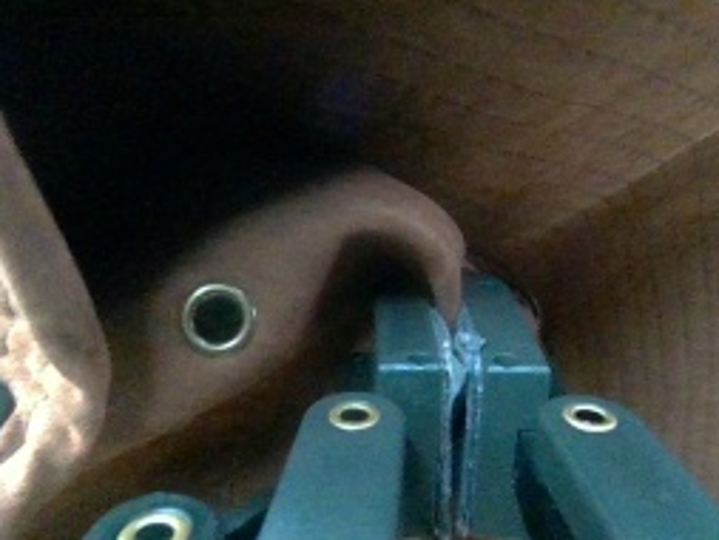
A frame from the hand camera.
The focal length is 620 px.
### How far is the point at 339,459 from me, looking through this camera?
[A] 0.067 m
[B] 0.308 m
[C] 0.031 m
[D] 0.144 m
A

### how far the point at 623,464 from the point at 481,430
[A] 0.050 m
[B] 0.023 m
B

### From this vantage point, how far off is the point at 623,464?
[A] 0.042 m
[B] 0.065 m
B

